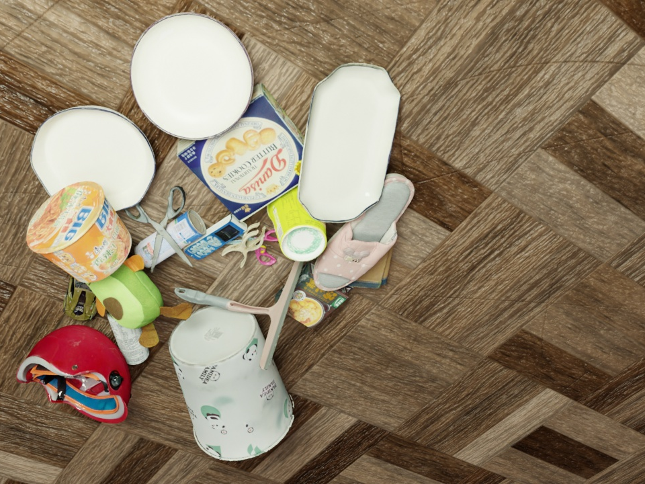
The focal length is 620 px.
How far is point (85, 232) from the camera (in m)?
0.977
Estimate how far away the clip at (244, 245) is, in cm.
117.0
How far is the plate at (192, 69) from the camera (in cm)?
95.5
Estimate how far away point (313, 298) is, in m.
1.242
